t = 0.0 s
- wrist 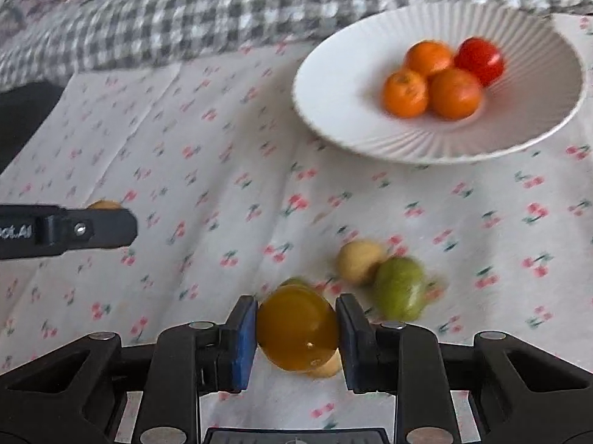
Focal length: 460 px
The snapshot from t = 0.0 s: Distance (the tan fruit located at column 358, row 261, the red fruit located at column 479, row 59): 18.3 centimetres.
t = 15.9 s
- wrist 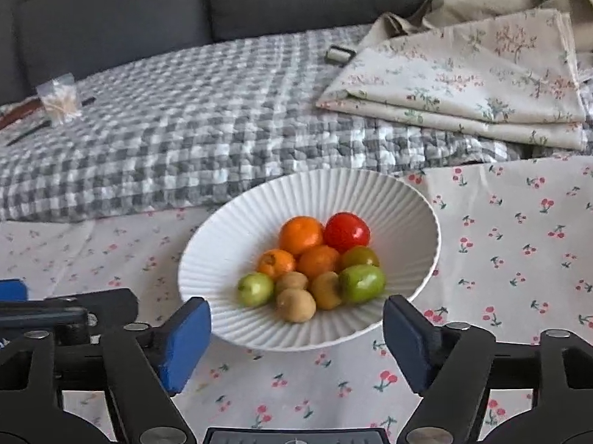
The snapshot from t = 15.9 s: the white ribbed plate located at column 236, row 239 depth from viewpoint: 42.2 centimetres.
